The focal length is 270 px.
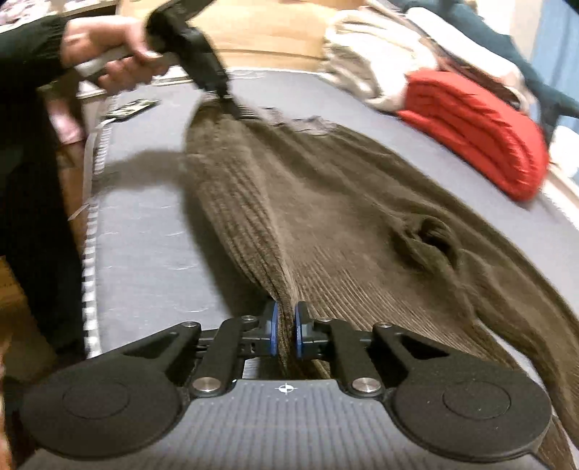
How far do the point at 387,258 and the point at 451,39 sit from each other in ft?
3.323

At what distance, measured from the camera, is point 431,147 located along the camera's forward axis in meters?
0.739

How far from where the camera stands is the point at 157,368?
60 mm

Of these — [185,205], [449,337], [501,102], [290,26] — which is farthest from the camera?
[290,26]

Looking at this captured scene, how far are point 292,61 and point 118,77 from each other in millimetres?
1189

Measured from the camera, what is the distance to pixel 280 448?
39 millimetres

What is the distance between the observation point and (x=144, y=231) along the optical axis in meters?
0.280

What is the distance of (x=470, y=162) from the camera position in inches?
27.99

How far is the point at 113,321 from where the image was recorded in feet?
0.644

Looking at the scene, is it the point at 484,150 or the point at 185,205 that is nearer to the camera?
the point at 185,205

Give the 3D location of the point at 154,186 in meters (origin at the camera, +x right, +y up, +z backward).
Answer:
(-0.187, 0.079, -0.343)

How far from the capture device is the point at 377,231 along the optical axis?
0.324 m

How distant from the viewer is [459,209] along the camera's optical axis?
38.9 centimetres

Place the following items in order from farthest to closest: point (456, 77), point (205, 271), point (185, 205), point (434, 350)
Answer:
point (456, 77) > point (185, 205) > point (205, 271) > point (434, 350)

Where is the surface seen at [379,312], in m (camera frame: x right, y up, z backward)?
(0.074, -0.057, -0.206)

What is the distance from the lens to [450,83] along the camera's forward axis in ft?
2.130

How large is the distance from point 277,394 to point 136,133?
581mm

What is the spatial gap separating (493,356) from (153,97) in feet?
3.125

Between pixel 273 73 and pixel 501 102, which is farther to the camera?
pixel 273 73

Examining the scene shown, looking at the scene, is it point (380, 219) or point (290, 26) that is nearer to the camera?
point (380, 219)

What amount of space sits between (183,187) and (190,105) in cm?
41.2

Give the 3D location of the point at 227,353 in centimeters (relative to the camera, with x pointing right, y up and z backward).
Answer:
(-1.8, -3.2, -7.3)

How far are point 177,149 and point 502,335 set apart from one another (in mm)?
570
